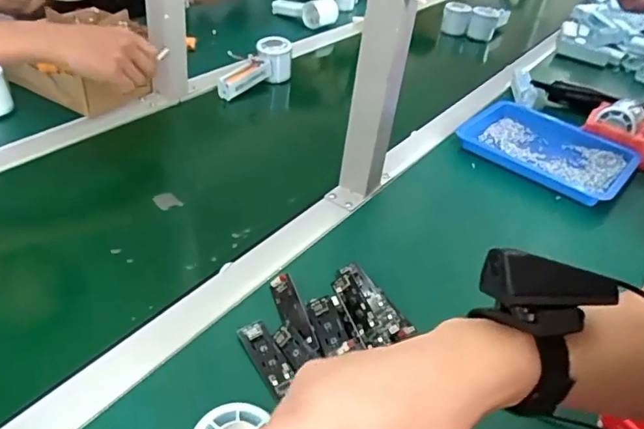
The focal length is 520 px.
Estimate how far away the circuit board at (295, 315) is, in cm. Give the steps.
Endpoints: (281, 273), (313, 358)
Actual size ~ 8.1 cm
Size in the image = sqrt((313 - 281)**2 + (358 - 273)**2) = 91 px
Distance = focal length * actual size / size in the image = 520 * 8.1 / 91 = 46.3 cm
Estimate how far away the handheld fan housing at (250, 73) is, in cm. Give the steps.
Endpoints: (217, 83), (291, 57)
Actual size ~ 12.9 cm
Size in the image = sqrt((291 - 217)**2 + (83 - 57)**2) = 78 px
Distance = focal length * actual size / size in the image = 520 * 12.9 / 78 = 86.0 cm
